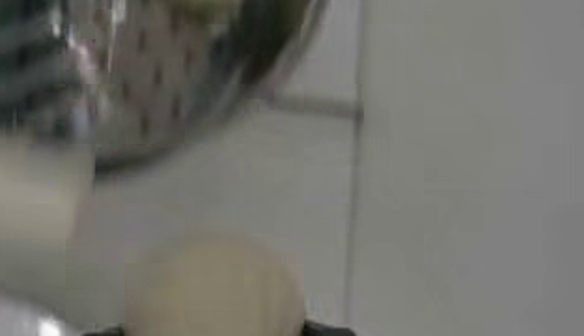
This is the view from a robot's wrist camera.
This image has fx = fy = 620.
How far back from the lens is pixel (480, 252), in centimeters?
50.3 centimeters

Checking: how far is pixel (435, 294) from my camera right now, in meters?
0.528 meters

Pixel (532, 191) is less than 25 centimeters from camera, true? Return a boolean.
false

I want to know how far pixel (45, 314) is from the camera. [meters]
0.421 meters

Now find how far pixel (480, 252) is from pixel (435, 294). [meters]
0.053 meters

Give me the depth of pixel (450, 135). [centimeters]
55.1 centimeters

